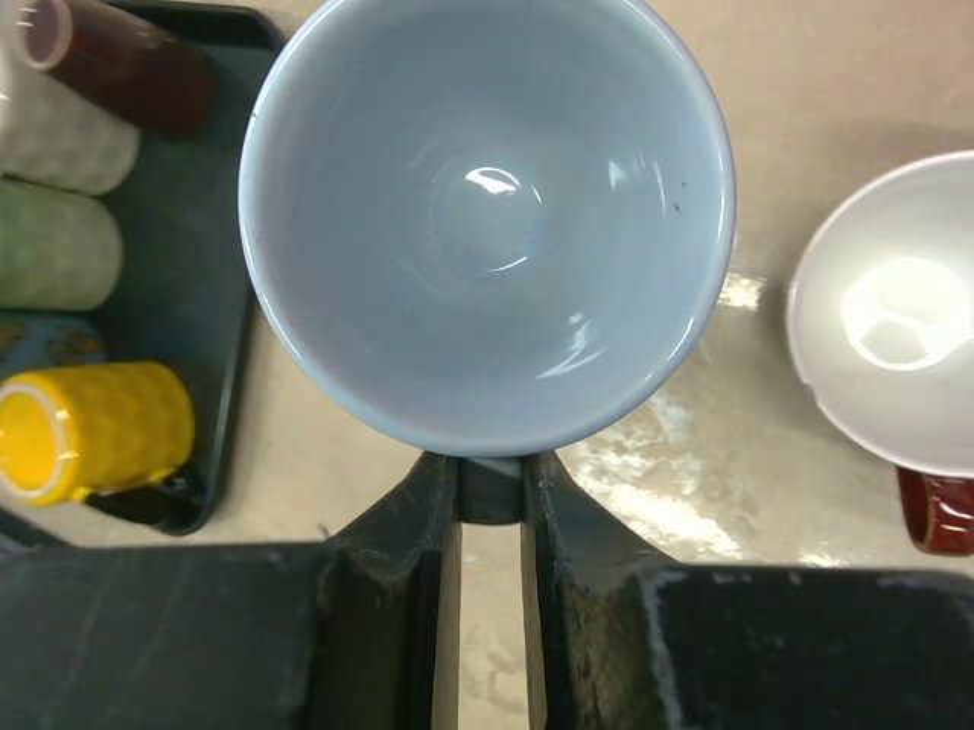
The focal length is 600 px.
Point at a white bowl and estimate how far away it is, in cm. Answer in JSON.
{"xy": [880, 333], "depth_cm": 27.7}
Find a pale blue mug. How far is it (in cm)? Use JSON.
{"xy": [489, 183], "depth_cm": 13.8}
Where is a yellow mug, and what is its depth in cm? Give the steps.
Pixel: (85, 429)
Edges: (88, 366), (101, 493)
Apparent span = √((101 − 88)² + (493 − 366)²) = 128 px
Physical span ≈ 8.0 cm
Depth = focal length × physical span ÷ apparent span = 600 × 8.0 ÷ 128 = 37.5 cm
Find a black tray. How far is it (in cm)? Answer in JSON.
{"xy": [180, 304], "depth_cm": 41.7}
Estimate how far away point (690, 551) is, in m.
0.314
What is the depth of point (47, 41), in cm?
32.4
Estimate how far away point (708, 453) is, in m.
0.308
